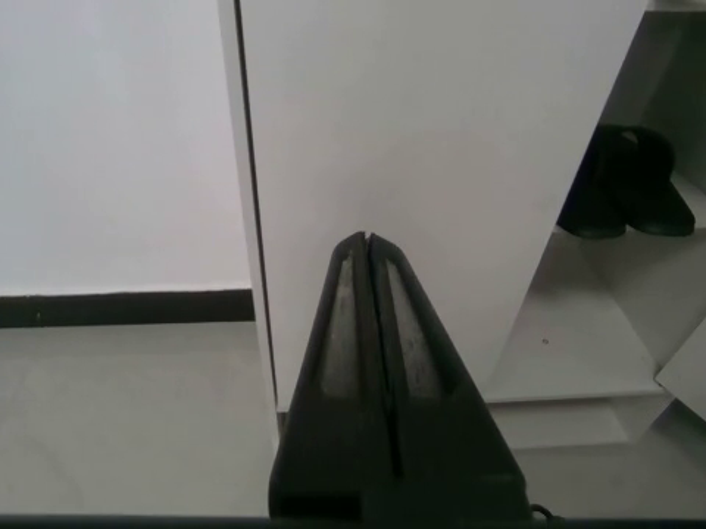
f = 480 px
quick q: the floor at (x=52, y=412) under 300 millimeters from the cam? (yes/no) -> no
How far away from the viewer does the surface at (x=87, y=291) sit? -> 807 millimeters
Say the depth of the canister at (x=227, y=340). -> can't see any canister
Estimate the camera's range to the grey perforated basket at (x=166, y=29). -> no grey perforated basket in this image
How far back from the lens is the surface at (x=631, y=401)? -> 743 millimeters
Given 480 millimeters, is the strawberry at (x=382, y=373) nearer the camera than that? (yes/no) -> not in frame
